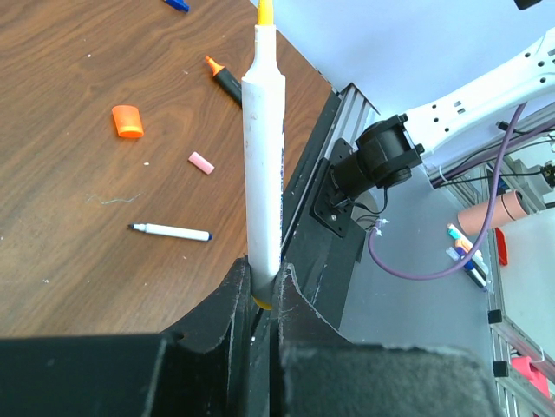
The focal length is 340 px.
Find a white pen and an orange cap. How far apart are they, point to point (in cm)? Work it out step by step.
White pen: pixel (154, 229), depth ≈ 33.7 cm
Orange cap: pixel (126, 115), depth ≈ 35.8 cm
Difference in the image plane ≈ 12.7 cm
Depth difference = 35.8 − 33.7 = 2.1 cm
Distance = √(difference in the image plane² + depth difference²) = √(12.7² + 2.1²) = 12.9 cm
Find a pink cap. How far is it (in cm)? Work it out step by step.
Position in the image: (195, 158)
Edges: (191, 155), (212, 171)
Apparent size = √((212 − 191)² + (171 − 155)²) = 26 px
True size ≈ 3.1 cm
Depth = focal length × true size ÷ apparent size = 340 × 3.1 ÷ 26 = 40.5 cm
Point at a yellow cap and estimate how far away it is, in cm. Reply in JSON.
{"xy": [264, 15], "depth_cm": 8.6}
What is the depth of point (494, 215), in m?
0.76
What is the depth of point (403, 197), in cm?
69.0
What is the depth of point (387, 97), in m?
0.74
